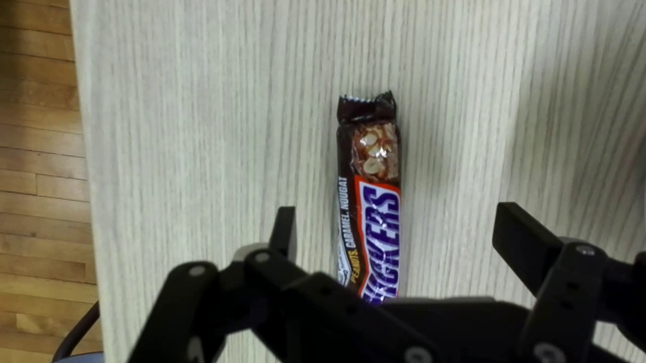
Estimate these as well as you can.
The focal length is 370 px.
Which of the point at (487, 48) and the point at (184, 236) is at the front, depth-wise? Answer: The point at (487, 48).
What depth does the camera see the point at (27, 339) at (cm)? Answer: 100.2 cm.
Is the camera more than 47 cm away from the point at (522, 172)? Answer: No.
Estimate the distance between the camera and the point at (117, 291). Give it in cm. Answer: 22.6 cm.
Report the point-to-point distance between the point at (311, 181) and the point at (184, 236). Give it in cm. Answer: 8.2 cm.
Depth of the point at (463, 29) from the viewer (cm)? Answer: 18.7 cm.
